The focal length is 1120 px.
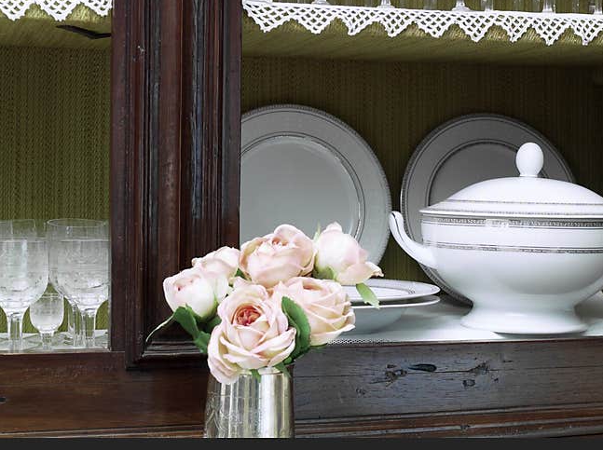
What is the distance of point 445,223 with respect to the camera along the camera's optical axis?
139 cm

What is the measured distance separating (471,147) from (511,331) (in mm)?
410

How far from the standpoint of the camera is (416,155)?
167cm

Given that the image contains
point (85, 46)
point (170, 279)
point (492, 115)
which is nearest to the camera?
point (170, 279)

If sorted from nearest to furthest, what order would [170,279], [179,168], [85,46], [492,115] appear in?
[170,279] → [179,168] → [85,46] → [492,115]

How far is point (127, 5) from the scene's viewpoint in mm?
1171

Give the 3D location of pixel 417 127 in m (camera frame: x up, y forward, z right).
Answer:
(0.15, 1.70, 0.18)

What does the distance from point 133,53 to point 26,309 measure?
12.3 inches

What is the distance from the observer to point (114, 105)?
1175 mm

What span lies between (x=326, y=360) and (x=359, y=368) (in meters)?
0.04

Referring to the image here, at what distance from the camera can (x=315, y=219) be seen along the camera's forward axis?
160cm

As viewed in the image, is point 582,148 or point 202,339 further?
point 582,148

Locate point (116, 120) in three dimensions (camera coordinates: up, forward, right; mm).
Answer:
(110, 1177, -194)

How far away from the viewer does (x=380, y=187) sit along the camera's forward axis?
1.63 metres

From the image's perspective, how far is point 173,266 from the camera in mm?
1166

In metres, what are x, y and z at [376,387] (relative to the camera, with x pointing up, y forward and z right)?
(-0.18, 1.27, 0.08)

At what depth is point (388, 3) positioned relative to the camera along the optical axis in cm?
140

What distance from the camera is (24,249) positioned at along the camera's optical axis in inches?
48.6

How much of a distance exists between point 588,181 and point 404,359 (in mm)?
607

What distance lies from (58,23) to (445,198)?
0.68m

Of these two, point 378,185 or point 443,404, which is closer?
point 443,404

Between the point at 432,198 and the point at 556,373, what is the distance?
16.0 inches

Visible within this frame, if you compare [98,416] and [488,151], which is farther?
[488,151]
